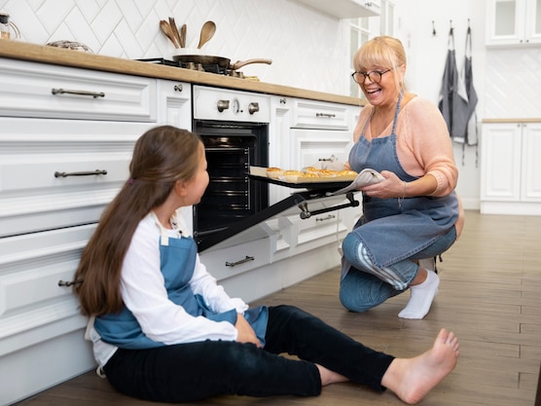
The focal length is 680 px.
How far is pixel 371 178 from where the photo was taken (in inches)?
90.3

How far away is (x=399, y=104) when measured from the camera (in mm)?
2623

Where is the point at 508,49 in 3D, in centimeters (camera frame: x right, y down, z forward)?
(236, -153, 667)

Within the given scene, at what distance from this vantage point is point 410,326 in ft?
8.37

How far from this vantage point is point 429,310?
281 cm

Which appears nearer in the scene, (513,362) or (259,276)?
(513,362)

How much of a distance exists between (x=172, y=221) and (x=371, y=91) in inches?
43.7

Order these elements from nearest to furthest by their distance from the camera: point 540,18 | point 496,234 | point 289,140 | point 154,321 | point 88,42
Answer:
point 154,321 → point 88,42 → point 289,140 → point 496,234 → point 540,18

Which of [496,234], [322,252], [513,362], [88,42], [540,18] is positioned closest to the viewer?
[513,362]

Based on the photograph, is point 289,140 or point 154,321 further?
point 289,140

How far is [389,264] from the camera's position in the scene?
8.29 ft

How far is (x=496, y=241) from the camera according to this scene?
4.66m

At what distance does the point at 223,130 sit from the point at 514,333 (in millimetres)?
1310

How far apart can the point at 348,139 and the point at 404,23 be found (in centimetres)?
349

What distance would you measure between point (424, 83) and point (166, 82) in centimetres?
538

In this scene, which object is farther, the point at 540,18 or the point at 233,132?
the point at 540,18

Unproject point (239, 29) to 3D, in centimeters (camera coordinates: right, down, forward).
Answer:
(-16, -92, 360)

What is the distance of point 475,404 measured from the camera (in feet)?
5.82

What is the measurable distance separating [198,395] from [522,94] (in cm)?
592

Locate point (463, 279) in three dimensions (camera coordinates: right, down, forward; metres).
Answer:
(0.98, 0.39, 3.41)

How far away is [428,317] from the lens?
2684 millimetres

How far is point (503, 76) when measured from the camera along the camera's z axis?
6757 millimetres

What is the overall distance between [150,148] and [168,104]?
544 millimetres
